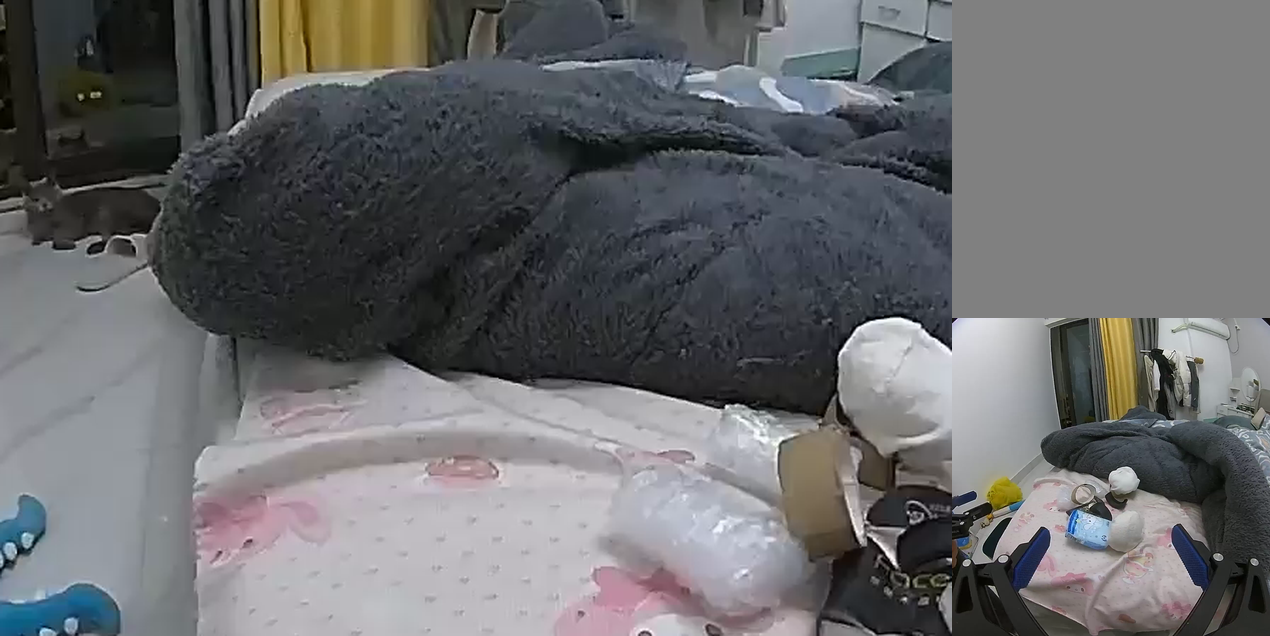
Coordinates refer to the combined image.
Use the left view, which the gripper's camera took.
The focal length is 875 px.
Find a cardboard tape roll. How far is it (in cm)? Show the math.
Position in the image: (821, 492)
Endpoints: (817, 427), (822, 560)
Size in pixels = √((822 - 817)² + (560 - 427)²) = 133 px
Actual size ≈ 4.5 cm
Depth = focal length · actual size / size in pixels = 875 · 4.5 / 133 = 29.6 cm
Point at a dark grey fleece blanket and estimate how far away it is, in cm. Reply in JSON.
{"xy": [806, 237], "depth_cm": 41.4}
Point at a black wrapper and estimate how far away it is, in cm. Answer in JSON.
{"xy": [913, 593], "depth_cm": 27.0}
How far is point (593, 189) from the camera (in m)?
0.429
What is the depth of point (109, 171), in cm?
213.2
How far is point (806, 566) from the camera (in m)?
0.278
